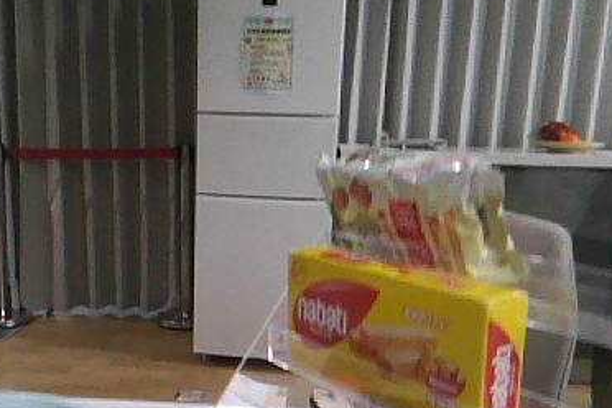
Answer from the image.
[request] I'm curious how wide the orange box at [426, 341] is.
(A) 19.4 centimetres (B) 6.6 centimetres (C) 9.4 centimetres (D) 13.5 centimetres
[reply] C
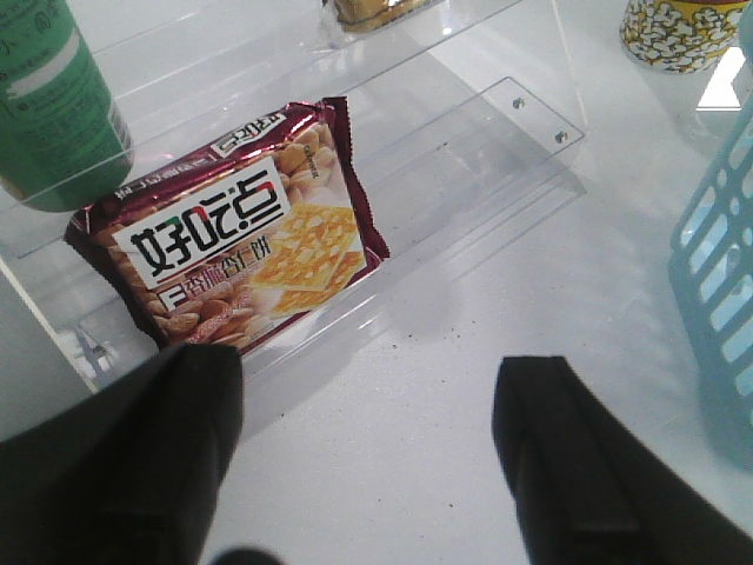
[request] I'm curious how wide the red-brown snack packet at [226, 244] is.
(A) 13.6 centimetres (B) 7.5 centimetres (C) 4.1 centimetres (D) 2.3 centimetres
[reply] A
